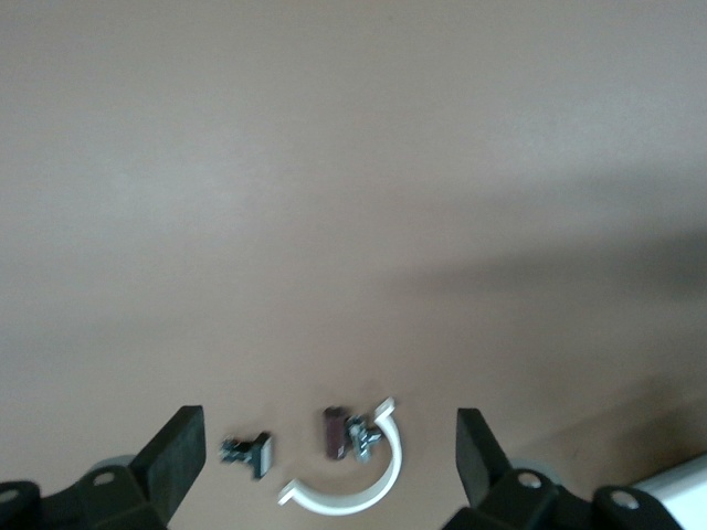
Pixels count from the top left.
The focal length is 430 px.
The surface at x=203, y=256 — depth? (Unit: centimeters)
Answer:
~51.9 centimeters
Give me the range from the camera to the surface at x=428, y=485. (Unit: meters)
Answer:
~0.583 meters
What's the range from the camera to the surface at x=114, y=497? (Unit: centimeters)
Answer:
~9.7 centimeters
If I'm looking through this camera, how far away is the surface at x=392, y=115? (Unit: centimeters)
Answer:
~49.4 centimeters
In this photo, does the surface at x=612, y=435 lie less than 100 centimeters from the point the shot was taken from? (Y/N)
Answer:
Y
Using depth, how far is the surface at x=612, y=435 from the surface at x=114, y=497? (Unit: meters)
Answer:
~0.651 meters
